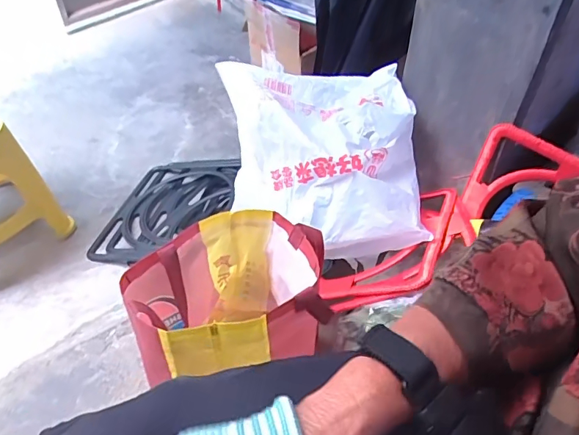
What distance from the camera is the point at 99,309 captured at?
91.3 centimetres

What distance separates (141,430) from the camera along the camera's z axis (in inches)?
13.81

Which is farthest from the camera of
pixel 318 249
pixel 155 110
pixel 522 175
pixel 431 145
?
pixel 155 110

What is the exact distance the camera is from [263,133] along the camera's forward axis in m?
0.813

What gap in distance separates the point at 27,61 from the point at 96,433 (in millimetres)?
1684

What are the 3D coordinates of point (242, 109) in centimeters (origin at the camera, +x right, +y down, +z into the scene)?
(-8.2, -19.2, 82.9)

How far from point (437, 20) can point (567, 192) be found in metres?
0.505

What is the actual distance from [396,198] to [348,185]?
0.081 m

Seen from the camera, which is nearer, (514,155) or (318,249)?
(318,249)

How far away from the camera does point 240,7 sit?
1.718 m

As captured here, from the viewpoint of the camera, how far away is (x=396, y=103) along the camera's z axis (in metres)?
0.828

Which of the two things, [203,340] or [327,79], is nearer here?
[203,340]

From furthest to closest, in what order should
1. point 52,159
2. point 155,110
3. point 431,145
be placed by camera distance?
point 155,110
point 52,159
point 431,145

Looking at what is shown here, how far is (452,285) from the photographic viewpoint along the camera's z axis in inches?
12.34

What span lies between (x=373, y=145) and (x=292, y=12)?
0.560 meters

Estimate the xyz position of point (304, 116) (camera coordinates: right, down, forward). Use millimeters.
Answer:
(28, -180, 828)

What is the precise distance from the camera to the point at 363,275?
76.1 centimetres

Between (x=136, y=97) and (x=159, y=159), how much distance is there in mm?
342

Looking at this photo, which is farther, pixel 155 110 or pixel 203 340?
pixel 155 110

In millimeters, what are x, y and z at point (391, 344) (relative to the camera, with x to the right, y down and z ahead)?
(63, 78, 281)

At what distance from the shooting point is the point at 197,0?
74.62 inches

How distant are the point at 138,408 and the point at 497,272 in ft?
0.950

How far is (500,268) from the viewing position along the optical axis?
1.031 feet
